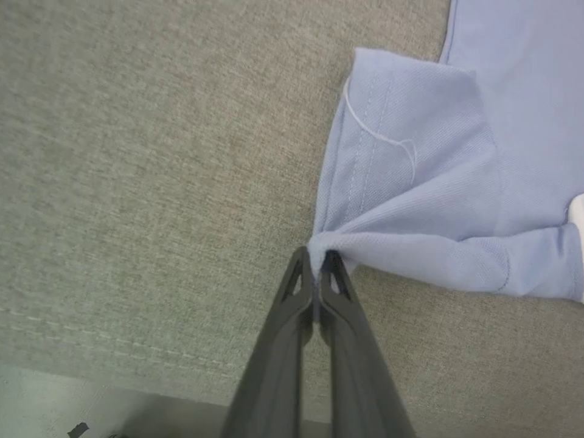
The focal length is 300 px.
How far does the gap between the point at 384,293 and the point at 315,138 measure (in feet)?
0.266

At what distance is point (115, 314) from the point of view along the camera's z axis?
121 millimetres

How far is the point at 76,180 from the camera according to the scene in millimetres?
115

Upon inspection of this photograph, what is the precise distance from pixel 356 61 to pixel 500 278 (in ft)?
0.408

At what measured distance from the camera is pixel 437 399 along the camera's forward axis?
0.155 meters

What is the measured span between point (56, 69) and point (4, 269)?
73mm

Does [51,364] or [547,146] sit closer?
[51,364]

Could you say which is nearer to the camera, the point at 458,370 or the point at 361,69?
the point at 361,69

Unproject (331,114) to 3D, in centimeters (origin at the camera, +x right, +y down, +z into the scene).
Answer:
(1.8, -4.8, 13.6)

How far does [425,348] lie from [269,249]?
9.9 cm

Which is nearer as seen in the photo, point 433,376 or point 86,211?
point 86,211

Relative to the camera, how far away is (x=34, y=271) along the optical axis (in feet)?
0.374

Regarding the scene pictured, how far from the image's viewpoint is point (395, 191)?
13.3 centimetres

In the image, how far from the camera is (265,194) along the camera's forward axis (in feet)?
0.422

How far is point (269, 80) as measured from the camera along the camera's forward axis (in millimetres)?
130

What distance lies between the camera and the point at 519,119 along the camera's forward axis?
16.1 centimetres

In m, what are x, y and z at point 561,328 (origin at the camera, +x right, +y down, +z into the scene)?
(0.177, 0.073, 0.175)

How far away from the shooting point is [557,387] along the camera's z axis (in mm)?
176

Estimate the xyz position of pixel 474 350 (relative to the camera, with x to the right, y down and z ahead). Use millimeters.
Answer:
(102, 75, 158)

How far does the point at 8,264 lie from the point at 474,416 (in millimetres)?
233

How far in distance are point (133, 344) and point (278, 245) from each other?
0.067 metres
